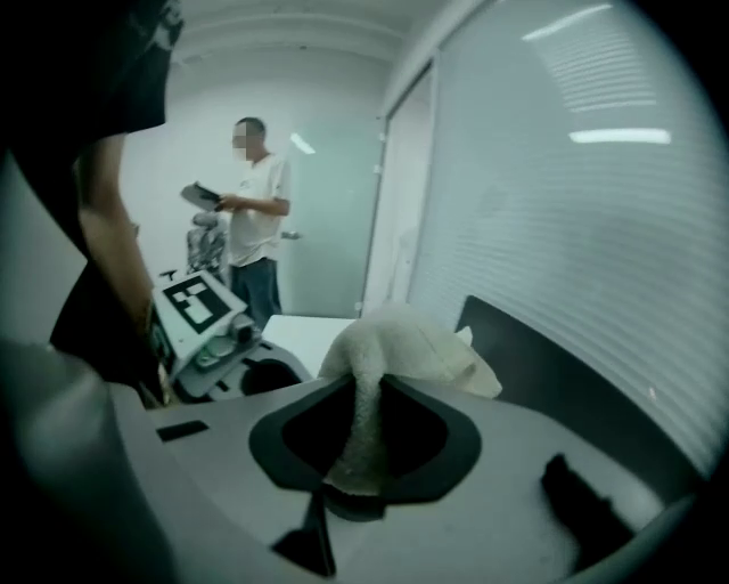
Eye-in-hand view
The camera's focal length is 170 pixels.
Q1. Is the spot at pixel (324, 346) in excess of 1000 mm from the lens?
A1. no

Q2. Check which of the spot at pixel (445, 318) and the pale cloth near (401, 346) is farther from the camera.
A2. the spot at pixel (445, 318)

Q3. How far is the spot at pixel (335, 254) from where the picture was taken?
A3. 187.1 cm

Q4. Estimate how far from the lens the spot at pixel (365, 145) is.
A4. 157.1 cm

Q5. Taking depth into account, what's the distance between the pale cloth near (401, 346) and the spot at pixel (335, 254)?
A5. 184.8 cm

